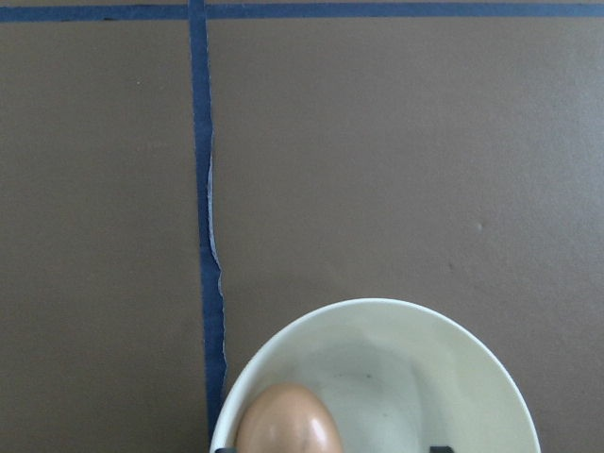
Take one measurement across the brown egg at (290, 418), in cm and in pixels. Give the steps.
Actual span ≈ 3.8 cm
Edges: (243, 418), (331, 418)
Span in pixels = 331 − 243 = 88 px
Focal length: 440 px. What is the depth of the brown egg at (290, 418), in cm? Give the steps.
Depth = focal length × actual span / span in pixels = 440 × 3.8 / 88 = 19.0 cm
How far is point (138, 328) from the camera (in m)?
0.204
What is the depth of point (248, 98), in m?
0.236
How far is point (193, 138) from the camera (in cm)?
23.1
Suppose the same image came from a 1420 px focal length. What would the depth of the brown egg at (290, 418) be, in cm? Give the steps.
Depth = focal length × actual span / span in pixels = 1420 × 3.8 / 88 = 61.3 cm
